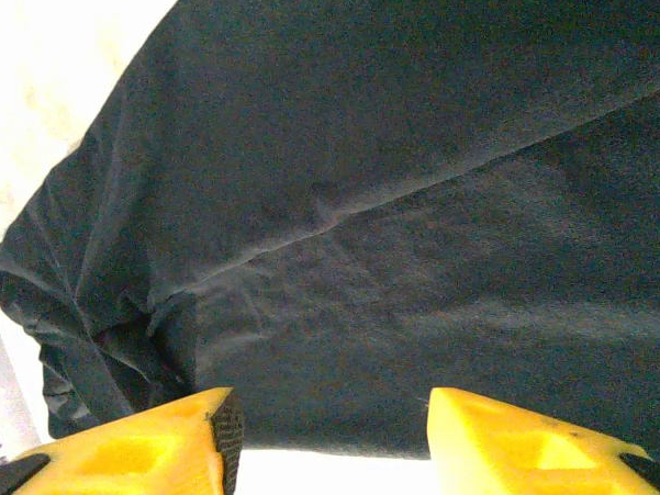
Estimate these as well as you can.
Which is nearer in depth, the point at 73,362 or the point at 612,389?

The point at 612,389

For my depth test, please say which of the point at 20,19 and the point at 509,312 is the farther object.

The point at 20,19

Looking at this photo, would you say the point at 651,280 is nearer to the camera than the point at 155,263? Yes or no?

Yes

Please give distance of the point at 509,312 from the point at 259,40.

14.8 centimetres

